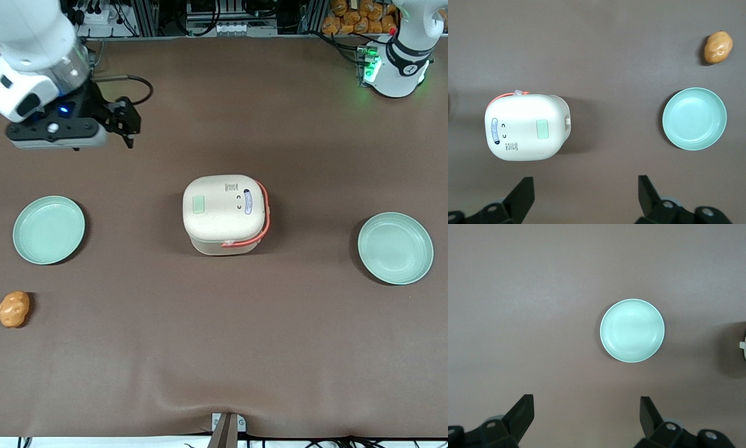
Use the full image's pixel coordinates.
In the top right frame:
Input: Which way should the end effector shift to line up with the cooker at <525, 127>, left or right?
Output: left
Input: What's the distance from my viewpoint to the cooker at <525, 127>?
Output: 42 centimetres
